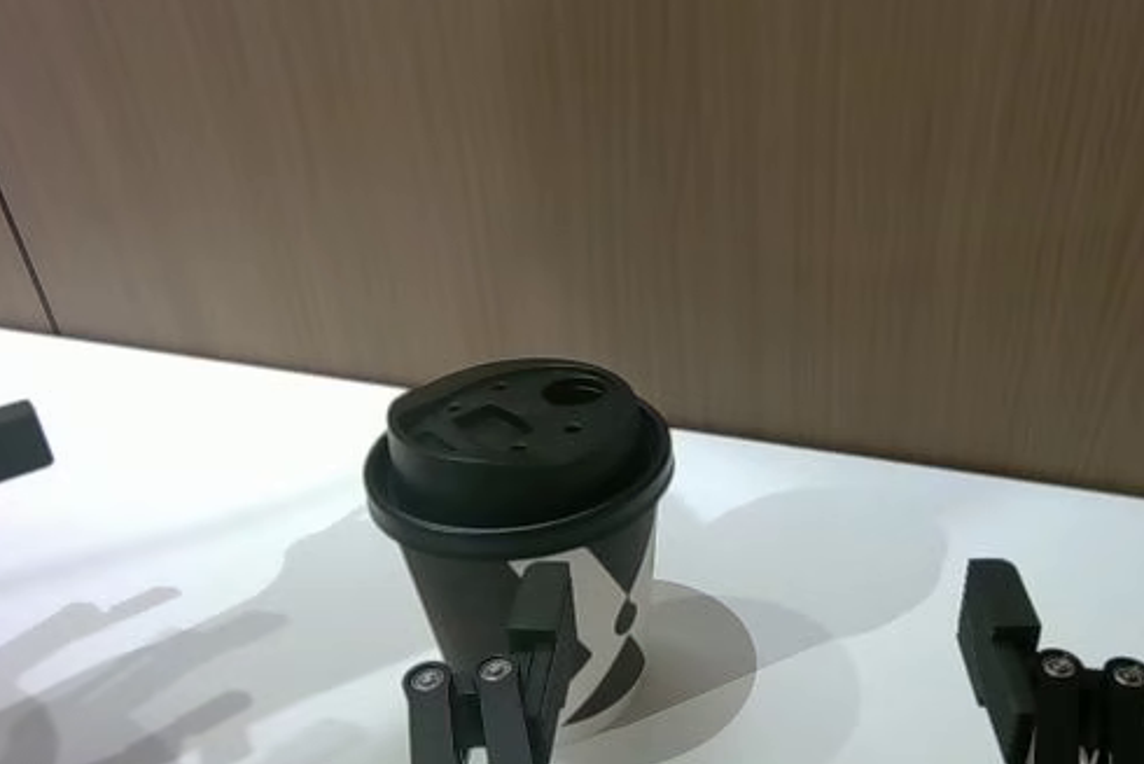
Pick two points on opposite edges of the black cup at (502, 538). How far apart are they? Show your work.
Actual span ~ 7.9 cm
Endpoints: (374, 520), (649, 560)
Apparent span = sqrt((649 - 374)**2 + (560 - 520)**2) = 278 px
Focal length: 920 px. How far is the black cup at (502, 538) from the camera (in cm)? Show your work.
Distance = focal length * actual span / apparent span = 920 * 7.9 / 278 = 26.1 cm
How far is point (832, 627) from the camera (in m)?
0.350
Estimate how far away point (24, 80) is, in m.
0.501
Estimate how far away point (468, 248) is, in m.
0.460
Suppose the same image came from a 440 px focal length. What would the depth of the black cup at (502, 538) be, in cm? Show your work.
Distance = focal length * actual span / apparent span = 440 * 7.9 / 278 = 12.5 cm
